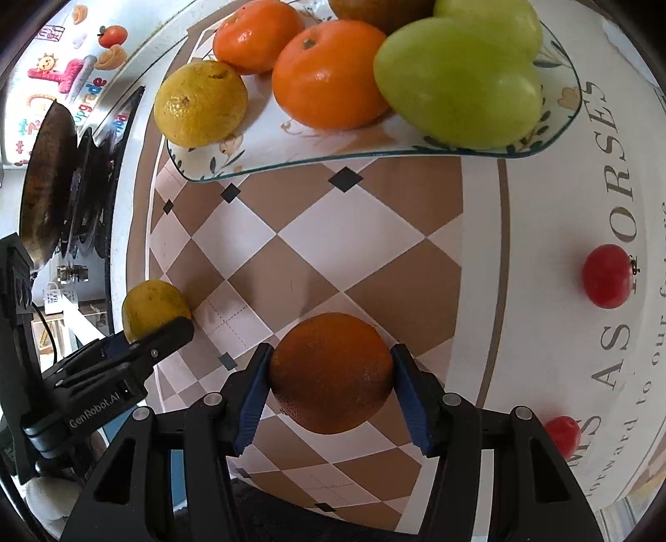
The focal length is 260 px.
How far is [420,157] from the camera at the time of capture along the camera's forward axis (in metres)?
0.114

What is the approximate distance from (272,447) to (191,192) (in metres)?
0.211

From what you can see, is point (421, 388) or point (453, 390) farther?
point (453, 390)

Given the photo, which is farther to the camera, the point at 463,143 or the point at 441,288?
the point at 441,288

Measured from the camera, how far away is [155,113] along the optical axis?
103 mm

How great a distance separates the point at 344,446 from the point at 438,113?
0.179 meters

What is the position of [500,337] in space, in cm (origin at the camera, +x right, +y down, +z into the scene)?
(8.4, 2.7, 10.6)

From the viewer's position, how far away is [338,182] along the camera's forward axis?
0.132 m

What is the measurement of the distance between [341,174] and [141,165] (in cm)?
25.6

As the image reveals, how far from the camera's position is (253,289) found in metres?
0.158

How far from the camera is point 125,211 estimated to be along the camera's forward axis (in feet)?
0.771

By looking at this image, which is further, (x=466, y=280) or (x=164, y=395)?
(x=164, y=395)

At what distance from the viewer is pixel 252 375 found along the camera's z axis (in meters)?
0.087

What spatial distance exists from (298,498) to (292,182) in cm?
24.4

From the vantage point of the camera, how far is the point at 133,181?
0.739 feet

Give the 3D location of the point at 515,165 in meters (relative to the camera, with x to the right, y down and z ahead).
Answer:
(0.093, -0.059, 0.095)

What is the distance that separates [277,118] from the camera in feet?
0.443

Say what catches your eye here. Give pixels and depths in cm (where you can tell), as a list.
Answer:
- glass plate (333, 160)
- dark orange (331, 371): 9.2 cm
